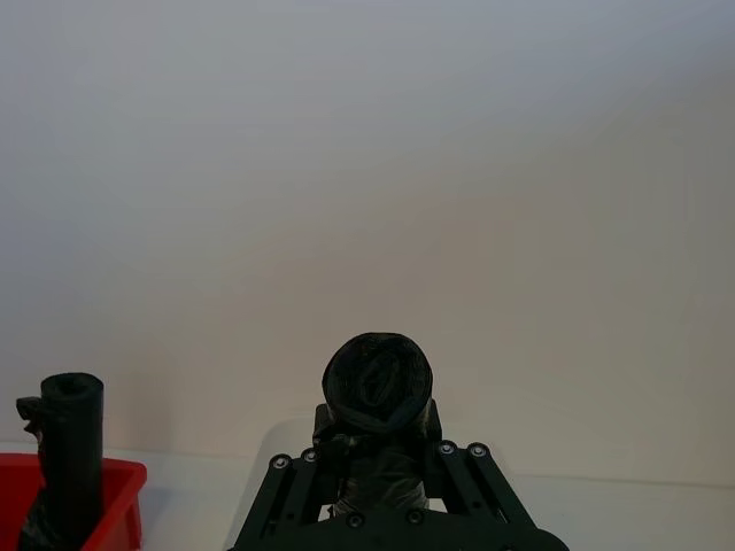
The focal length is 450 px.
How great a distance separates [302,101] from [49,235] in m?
0.272

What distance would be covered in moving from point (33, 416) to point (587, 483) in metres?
0.508

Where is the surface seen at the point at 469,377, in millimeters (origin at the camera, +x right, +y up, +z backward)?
(102, -99, -444)

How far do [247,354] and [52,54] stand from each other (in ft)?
1.008

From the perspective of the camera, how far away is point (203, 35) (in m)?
0.356

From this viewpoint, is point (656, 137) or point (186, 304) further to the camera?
point (186, 304)

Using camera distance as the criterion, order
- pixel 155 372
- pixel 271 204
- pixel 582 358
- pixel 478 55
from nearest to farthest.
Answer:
pixel 478 55
pixel 271 204
pixel 582 358
pixel 155 372

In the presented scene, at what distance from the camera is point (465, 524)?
0.354 feet

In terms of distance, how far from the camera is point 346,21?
0.347 m

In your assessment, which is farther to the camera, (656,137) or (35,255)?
(35,255)

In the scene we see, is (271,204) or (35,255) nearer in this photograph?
(271,204)

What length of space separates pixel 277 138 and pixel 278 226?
0.076 m

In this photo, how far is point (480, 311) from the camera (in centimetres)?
42.0

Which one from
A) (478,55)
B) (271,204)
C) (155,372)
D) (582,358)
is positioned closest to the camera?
(478,55)

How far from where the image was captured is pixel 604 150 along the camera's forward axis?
0.364 meters

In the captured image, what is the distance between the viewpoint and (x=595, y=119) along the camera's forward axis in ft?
1.170

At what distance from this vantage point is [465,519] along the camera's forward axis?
4.30 inches

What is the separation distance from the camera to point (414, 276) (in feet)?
1.355

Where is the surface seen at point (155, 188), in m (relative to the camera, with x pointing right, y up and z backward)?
(-0.187, 0.078, -0.401)

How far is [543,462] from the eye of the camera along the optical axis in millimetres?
475

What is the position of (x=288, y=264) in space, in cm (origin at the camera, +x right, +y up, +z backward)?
(-7.1, 1.1, -41.8)

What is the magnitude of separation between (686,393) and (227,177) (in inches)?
18.69

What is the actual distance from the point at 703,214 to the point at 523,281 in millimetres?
155
